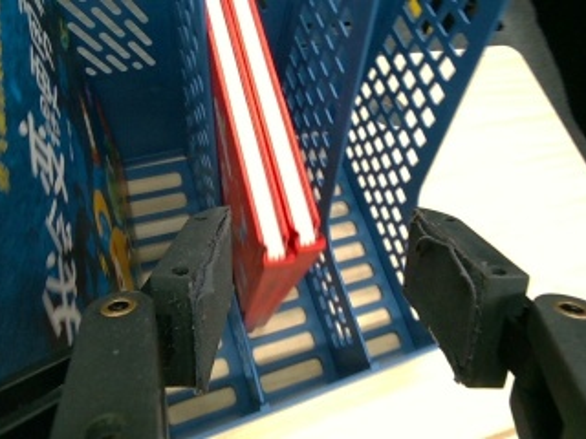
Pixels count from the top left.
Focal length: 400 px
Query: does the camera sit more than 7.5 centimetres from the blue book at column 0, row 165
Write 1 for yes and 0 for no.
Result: 1
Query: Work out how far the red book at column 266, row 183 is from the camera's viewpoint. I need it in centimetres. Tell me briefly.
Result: The depth is 15.8 centimetres.
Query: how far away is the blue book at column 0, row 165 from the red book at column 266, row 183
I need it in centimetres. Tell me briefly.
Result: I get 8.7 centimetres.
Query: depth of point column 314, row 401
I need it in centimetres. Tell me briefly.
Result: Somewhere near 35.5 centimetres.
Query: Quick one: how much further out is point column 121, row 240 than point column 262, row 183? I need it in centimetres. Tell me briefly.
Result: Point column 121, row 240 is farther by 11.9 centimetres.
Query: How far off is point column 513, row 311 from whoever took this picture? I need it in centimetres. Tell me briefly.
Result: Somewhere near 7.6 centimetres.
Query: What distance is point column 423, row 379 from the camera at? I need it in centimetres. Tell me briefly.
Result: 38.1 centimetres.
